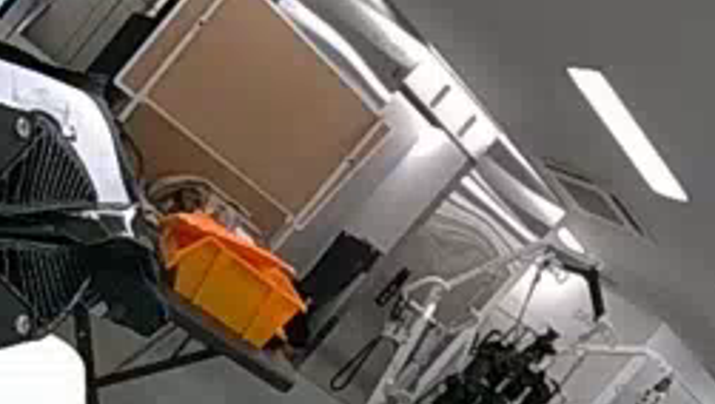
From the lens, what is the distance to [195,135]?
12.081 feet

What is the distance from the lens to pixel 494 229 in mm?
5982

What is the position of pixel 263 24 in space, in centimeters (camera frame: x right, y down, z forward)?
(-57.6, -107.0, 371.2)

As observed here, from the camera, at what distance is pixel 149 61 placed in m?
3.496

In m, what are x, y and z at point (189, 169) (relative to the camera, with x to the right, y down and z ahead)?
(-1.036, -0.200, 3.709)

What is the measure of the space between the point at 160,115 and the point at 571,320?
13.467ft

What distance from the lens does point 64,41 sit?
17.999ft

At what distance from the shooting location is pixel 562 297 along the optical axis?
19.137ft

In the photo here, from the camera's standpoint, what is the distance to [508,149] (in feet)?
18.912

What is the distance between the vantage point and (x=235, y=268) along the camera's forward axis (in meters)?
1.603

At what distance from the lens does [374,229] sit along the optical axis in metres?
5.570

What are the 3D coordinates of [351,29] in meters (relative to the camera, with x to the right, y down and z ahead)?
(-0.071, -1.530, 5.573)

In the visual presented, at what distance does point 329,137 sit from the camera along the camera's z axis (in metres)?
4.046
